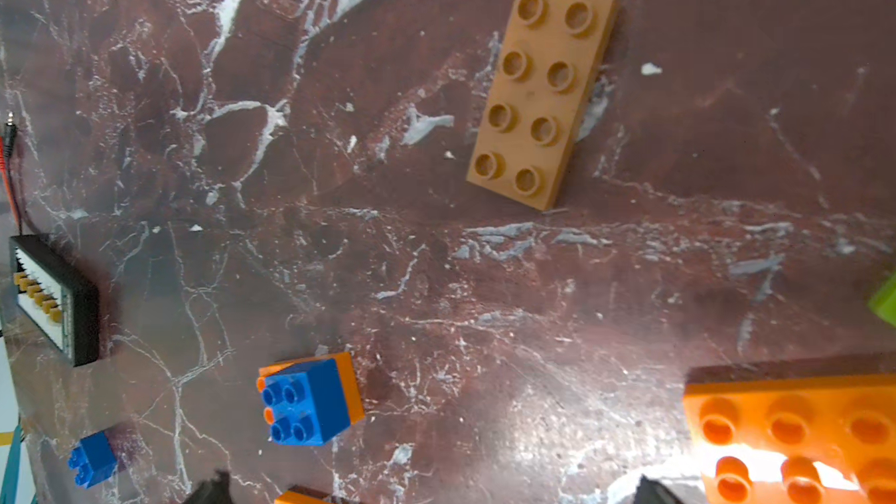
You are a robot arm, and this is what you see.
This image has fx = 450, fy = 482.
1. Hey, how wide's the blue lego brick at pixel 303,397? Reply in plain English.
About 3.6 centimetres across.
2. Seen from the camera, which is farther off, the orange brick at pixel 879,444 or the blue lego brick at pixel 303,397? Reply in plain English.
Looks like the blue lego brick.
